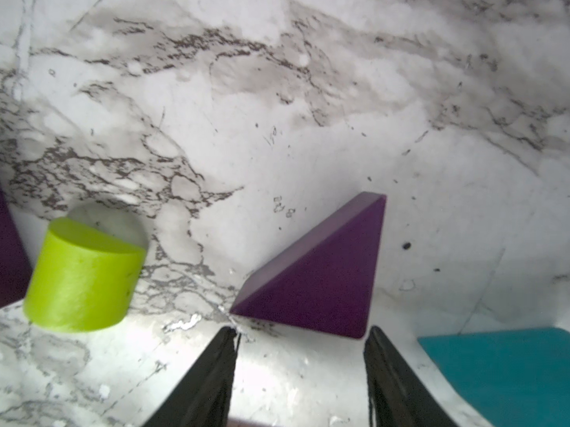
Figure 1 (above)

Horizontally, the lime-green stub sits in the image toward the left.
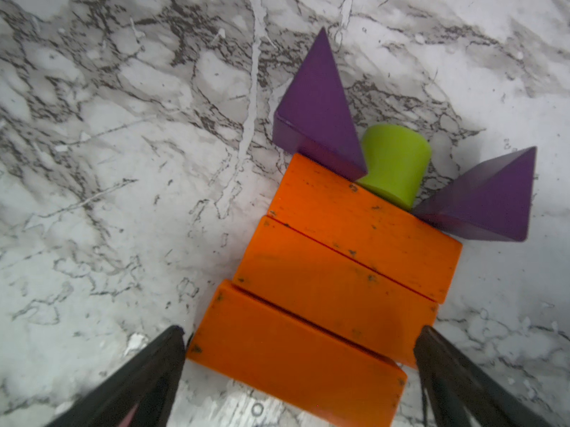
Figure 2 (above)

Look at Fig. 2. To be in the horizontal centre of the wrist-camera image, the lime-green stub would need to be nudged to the left.
